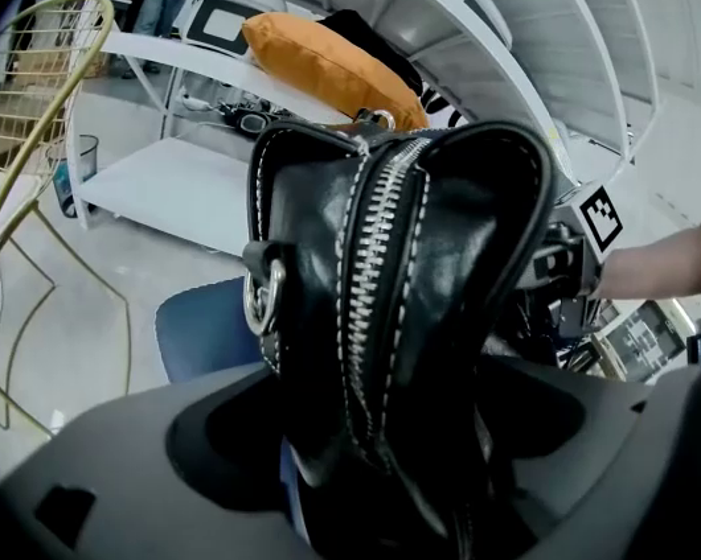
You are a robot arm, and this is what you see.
the depth at pixel (414, 105), in millimetres?
315mm
I'd like to know which is nearer the camera: pixel (443, 89) or pixel (221, 341).
pixel (221, 341)
Give me the depth of pixel (218, 136). In millimetres, please.
860mm
Estimate depth: pixel (462, 94). In millimetres, please.
636mm
Give me the range from the camera to pixel (471, 106). In millimetres, please.
682mm
